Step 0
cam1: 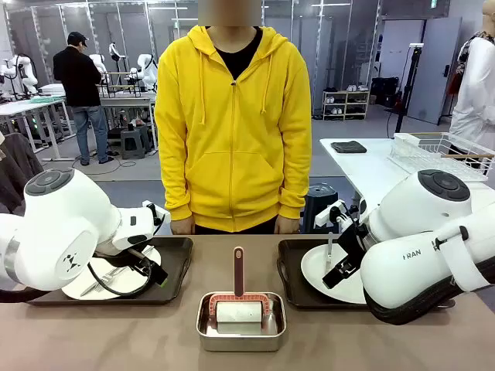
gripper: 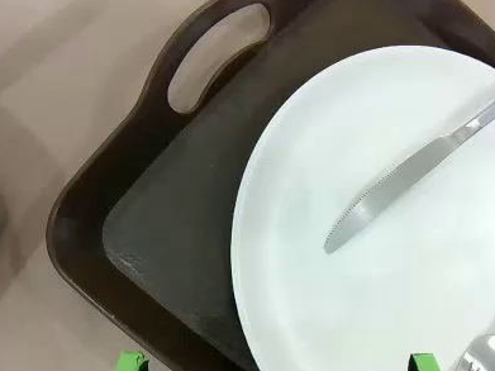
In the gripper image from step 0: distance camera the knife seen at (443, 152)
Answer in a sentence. It's roughly 249 millimeters from the lens.
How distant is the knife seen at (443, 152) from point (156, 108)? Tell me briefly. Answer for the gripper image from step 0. ~162 millimeters
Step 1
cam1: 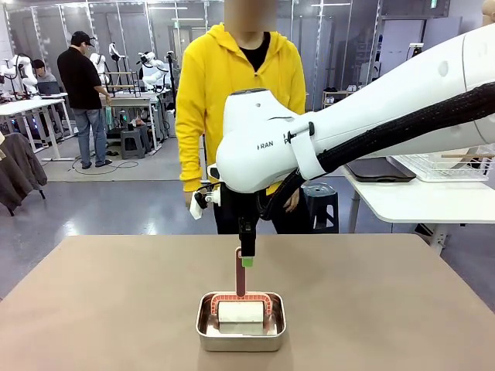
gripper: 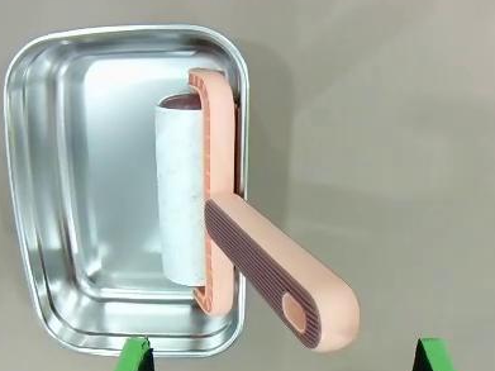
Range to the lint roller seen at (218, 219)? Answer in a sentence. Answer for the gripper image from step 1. It's about 213 millimeters away.
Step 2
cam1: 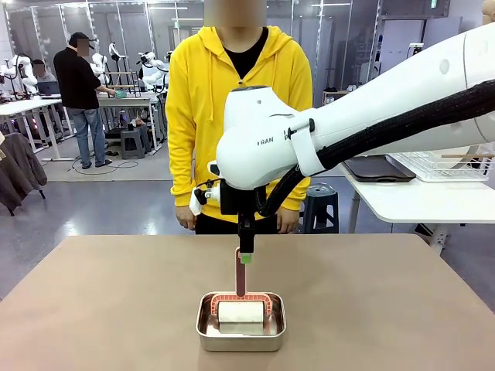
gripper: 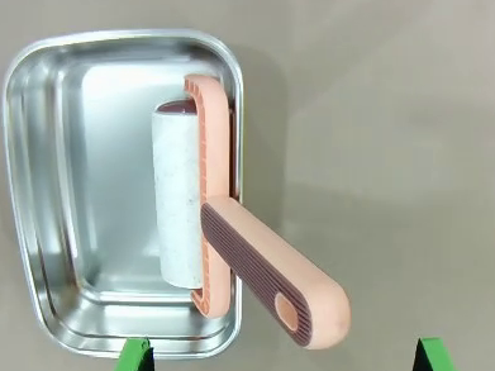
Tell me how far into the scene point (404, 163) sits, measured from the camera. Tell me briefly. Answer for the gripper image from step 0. About 249 millimeters from the camera.
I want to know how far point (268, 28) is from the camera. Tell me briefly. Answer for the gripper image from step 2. Around 265 millimeters.
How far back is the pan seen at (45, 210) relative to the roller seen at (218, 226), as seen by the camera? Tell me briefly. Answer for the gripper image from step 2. About 52 millimeters.
